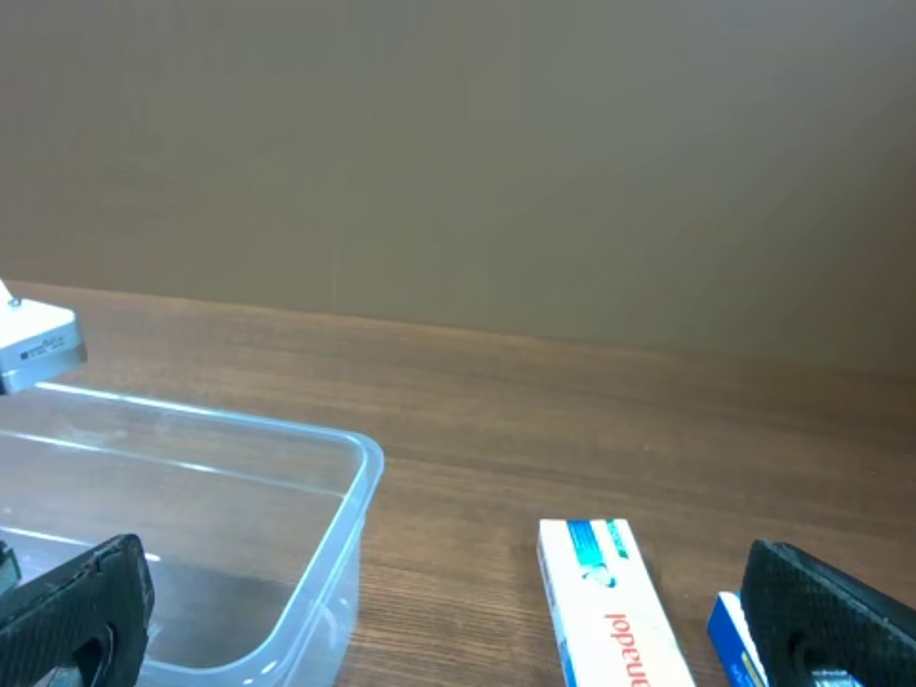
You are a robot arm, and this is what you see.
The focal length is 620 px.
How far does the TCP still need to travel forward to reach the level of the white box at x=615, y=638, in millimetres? 131
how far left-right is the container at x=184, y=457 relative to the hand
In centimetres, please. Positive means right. -13.7
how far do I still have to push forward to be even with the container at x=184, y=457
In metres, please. 0.176
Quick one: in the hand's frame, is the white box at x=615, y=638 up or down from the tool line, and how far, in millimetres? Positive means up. -172
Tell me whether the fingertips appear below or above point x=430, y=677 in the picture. above
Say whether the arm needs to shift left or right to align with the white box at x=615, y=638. right
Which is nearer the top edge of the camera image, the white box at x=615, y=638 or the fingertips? the fingertips
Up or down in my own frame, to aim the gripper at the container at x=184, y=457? down
